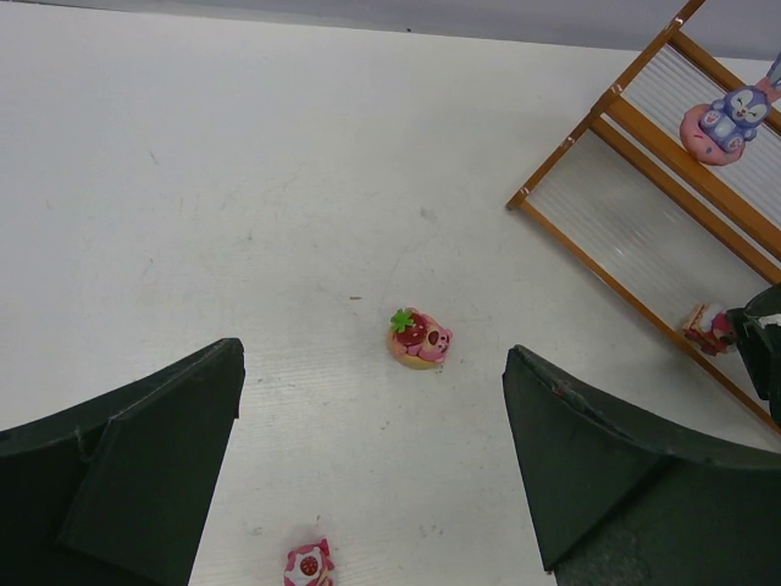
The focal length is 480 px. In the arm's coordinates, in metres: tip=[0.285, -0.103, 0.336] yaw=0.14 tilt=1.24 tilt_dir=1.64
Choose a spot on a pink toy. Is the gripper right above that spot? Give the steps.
Pink toy: pixel (419, 342)
Going straight down, the gripper lands at: (314, 430)
Offset right in the picture ≈ 0.090 m
Offset up in the picture ≈ 0.079 m
Picture right, in the arm's axes = (cos(yaw), sin(yaw)) = (cos(0.14), sin(0.14)) = (0.990, 0.140)
Picture up, in the arm's axes = (-sin(yaw), cos(yaw)) = (-0.140, 0.990)
Move = offset right * picture right + offset up * picture up = 0.090 * (0.990, 0.140) + 0.079 * (-0.140, 0.990) = (0.078, 0.091) m
New position = tip + move = (0.285, -0.103) + (0.078, 0.091) = (0.363, -0.012) m
Length of the move = sqrt(0.078^2 + 0.091^2) = 0.120 m
Lined up (within 0.02 m)? 0.120 >= 0.02, so no
